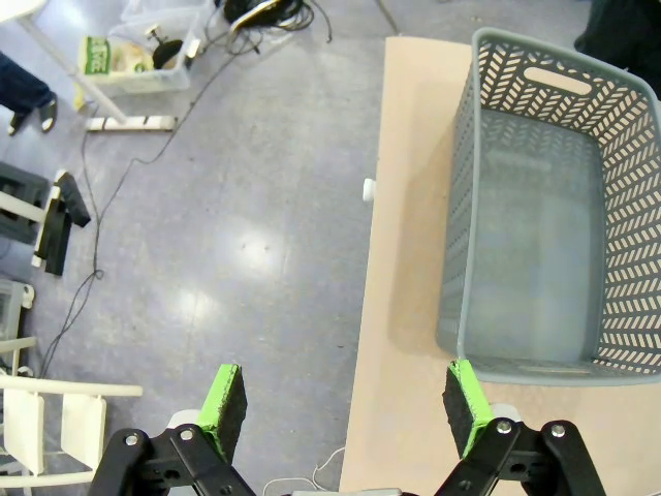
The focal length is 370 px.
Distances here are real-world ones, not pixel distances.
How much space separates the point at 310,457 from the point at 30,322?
4.535 feet

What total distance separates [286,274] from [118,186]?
32.85 inches

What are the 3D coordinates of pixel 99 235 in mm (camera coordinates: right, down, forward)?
(-967, -59, 1356)

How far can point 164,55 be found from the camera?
1.444m

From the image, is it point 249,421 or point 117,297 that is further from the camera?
point 117,297

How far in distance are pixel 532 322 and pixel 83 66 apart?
187.7 centimetres

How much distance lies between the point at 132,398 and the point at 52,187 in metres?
1.061

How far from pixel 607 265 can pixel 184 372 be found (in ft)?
4.221

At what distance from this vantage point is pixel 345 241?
50.03 inches

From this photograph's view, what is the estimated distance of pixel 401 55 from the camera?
1.393 feet

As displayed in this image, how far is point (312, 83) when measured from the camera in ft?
4.593

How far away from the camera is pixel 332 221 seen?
128.6cm

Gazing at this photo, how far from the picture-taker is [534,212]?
1.221 ft

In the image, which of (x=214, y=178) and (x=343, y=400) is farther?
(x=214, y=178)

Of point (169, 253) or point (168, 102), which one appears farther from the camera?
point (168, 102)

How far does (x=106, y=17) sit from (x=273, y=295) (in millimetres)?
2045

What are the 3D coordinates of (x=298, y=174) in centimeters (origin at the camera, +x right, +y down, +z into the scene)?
(-11.7, -27.0, 132.7)

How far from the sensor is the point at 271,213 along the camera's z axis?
130.7 centimetres

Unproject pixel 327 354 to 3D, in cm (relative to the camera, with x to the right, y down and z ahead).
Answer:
(-1.2, 34.8, 120.2)

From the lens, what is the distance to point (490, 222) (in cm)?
37.4

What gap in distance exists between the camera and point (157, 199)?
4.454 ft
